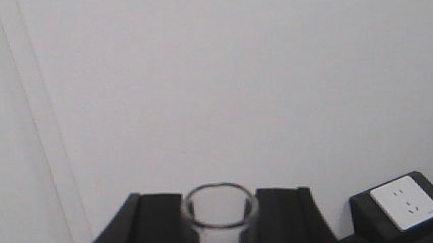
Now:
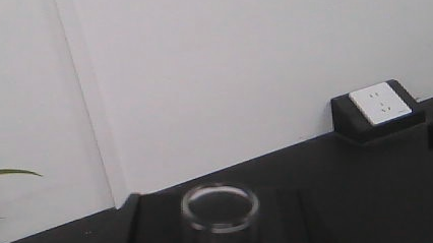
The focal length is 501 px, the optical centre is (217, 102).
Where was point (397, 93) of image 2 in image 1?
[423, 188]
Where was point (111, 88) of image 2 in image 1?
[99, 208]
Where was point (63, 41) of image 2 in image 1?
[42, 158]
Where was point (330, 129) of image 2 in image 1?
[351, 232]
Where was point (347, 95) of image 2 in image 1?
[367, 192]
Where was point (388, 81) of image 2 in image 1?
[411, 174]
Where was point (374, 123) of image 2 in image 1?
[402, 228]
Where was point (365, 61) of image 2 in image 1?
[384, 153]
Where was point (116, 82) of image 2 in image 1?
[105, 200]
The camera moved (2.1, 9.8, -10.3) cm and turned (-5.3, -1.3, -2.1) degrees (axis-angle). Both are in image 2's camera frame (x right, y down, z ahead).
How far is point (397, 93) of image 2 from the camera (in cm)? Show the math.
Same point in image 1: (423, 188)
Lens distortion: small
Corrected for the turn = (423, 188) rotated by (5.3, 1.3, 2.1) degrees = (431, 149)
Disparity in y = 149 − 93 = 56 px
Pixels from centre = 149 − 102 = 47 px
Depth = (focal length × move down − pixels from centre × move ahead) / disparity = (501 × 9.8 − 47 × (-10.3)) / 56 = (4909.8 − (-484.1)) / 56 = 5393.9 / 56 = 96.3 cm
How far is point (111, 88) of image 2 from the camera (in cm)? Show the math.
Same point in image 1: (99, 208)
Lens distortion: small
Corrected for the turn = (99, 208) rotated by (5.3, 1.3, 2.1) degrees = (110, 156)
Disparity in y = 156 − 88 = 68 px
Pixels from centre = 156 − 102 = 54 px
Depth = (focal length × move down − pixels from centre × move ahead) / disparity = (501 × 9.8 − 54 × (-10.3)) / 68 = (4909.8 − (-556.2)) / 68 = 5466 / 68 = 80.4 cm
